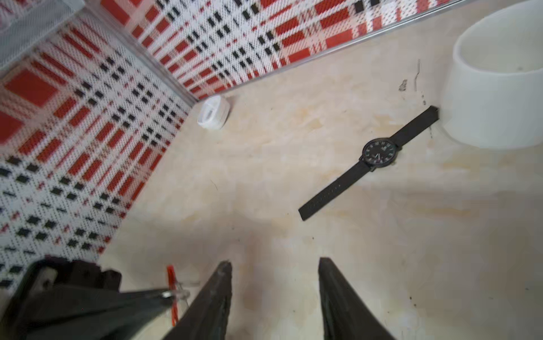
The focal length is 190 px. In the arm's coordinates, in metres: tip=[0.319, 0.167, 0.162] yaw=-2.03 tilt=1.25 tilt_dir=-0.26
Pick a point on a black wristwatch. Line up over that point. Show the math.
Black wristwatch: at (379, 153)
Where the gripper would land: (349, 310)
Offset right in the picture: about 0.083 m
Offset up in the picture: about 0.149 m
Picture right, in the arm's axes = (cos(yaw), sin(yaw)) = (cos(-2.03), sin(-2.03)) = (-0.443, -0.896)
Picture up, in the arm's axes = (-sin(yaw), cos(yaw)) = (0.896, -0.443)
Move = offset right * picture right + offset up * picture up = 0.083 * (-0.443, -0.896) + 0.149 * (0.896, -0.443) = (0.097, -0.140) m
Target = tip + move = (0.319, 0.167) + (0.097, -0.140) = (0.416, 0.027) m
Length of the move = sqrt(0.097^2 + (-0.140)^2) = 0.170 m
Lined up already (within 0.02 m)? 0.170 >= 0.02, so no
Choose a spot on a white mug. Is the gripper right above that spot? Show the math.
White mug: at (496, 97)
Where the gripper would land: (349, 310)
Offset right in the picture: about 0.167 m
Offset up in the picture: about 0.112 m
Picture right, in the arm's axes = (cos(yaw), sin(yaw)) = (cos(-2.03), sin(-2.03)) = (-0.443, -0.896)
Picture up, in the arm's axes = (-sin(yaw), cos(yaw)) = (0.896, -0.443)
Move = offset right * picture right + offset up * picture up = 0.167 * (-0.443, -0.896) + 0.112 * (0.896, -0.443) = (0.026, -0.199) m
Target = tip + move = (0.319, 0.167) + (0.026, -0.199) = (0.345, -0.032) m
Length of the move = sqrt(0.026^2 + (-0.199)^2) = 0.201 m
Lined up (within 0.02 m)? 0.201 >= 0.02, so no
